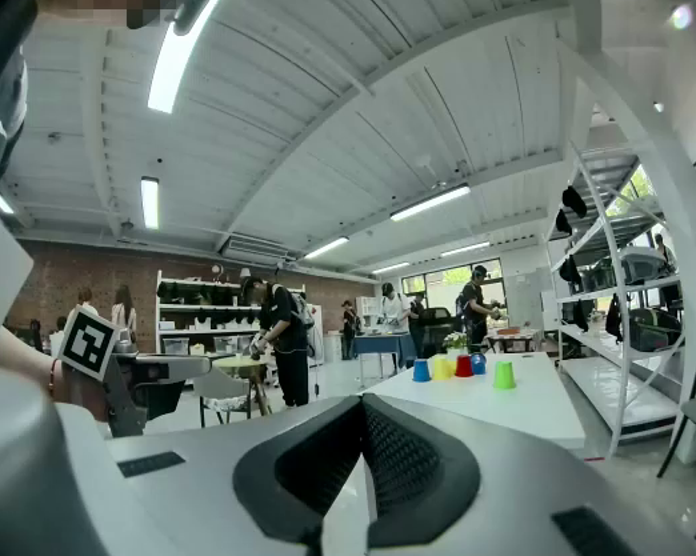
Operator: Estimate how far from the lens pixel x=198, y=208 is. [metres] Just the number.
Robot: 2.81
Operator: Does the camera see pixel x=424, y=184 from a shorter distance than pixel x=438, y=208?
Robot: yes
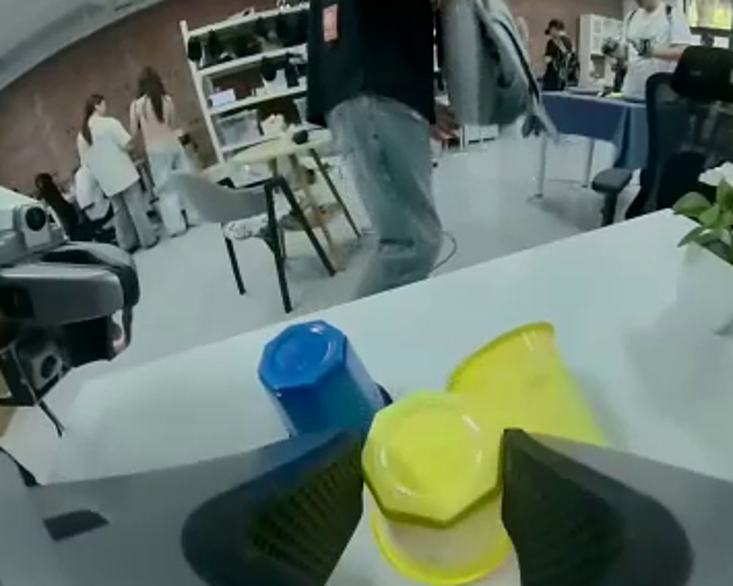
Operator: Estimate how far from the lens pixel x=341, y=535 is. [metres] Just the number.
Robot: 0.08
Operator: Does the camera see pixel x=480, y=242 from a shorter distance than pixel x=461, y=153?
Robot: yes
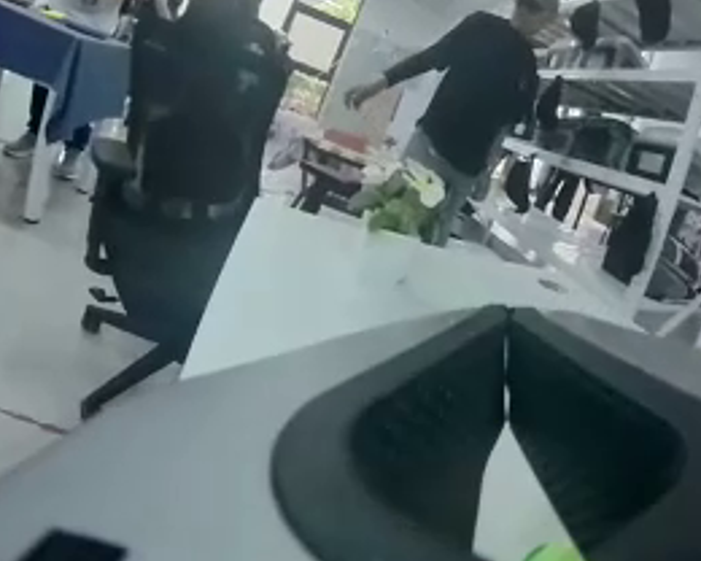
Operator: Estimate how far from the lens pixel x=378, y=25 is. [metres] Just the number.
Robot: 4.42
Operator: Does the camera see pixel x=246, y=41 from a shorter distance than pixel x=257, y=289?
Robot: no
